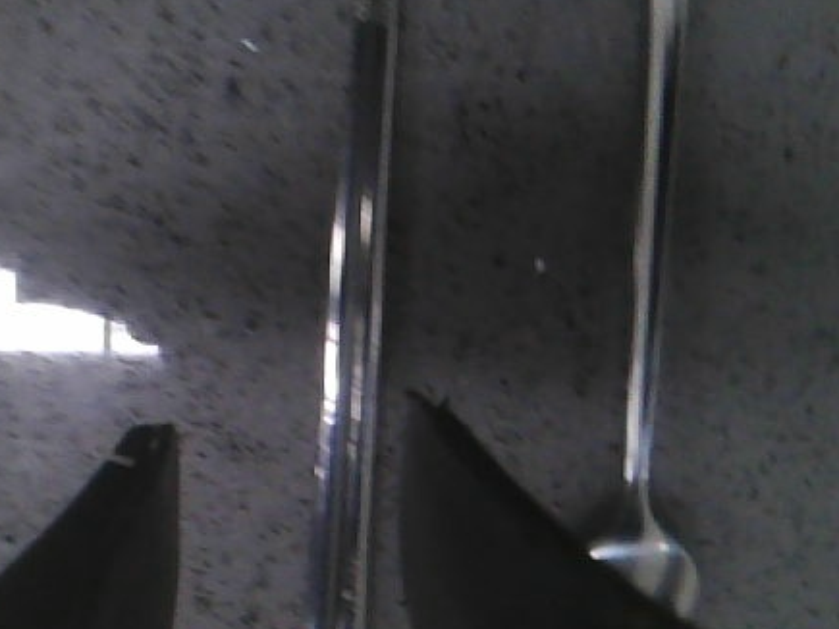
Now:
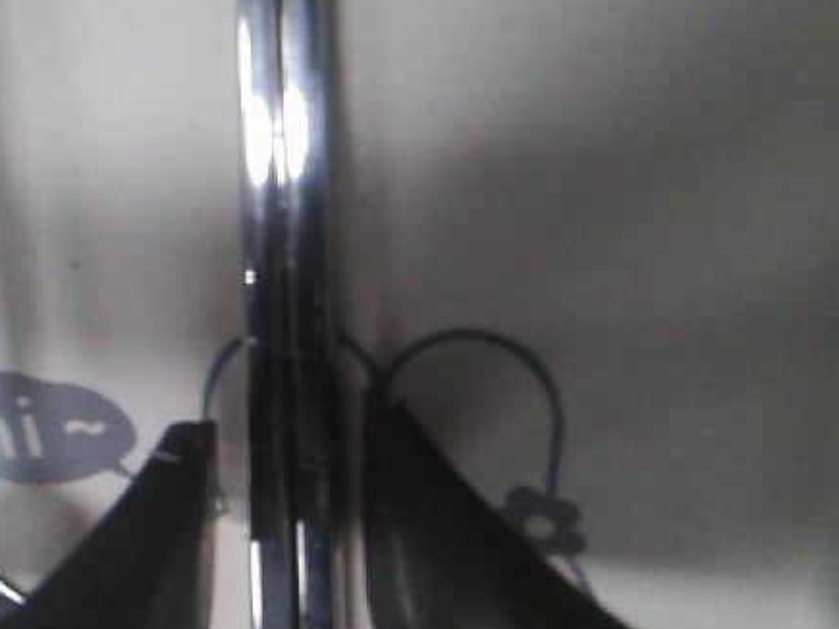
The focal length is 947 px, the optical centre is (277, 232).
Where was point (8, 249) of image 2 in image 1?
out of view
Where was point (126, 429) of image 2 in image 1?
out of view
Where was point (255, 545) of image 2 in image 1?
out of view
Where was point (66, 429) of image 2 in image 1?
out of view
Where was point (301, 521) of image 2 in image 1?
out of view
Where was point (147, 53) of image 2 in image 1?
out of view
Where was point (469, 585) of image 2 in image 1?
on the gripper
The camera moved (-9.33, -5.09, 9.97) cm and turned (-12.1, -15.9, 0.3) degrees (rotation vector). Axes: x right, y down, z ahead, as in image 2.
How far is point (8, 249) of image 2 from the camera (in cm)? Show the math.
Match in image 1: out of view, so can't triangulate
Depth ~ 12.9 cm
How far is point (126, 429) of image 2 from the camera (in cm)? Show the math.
Match in image 1: out of view, so can't triangulate
Depth ~ 13.5 cm
